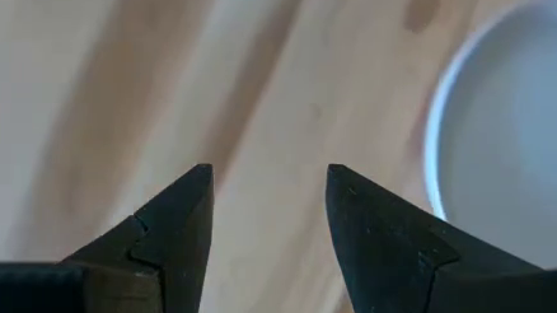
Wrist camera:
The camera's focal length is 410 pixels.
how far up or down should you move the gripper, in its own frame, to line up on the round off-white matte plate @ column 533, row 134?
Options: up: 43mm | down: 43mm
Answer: down: 43mm
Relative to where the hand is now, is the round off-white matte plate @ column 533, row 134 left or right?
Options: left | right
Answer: right
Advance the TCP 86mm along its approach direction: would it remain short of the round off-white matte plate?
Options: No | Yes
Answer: Yes
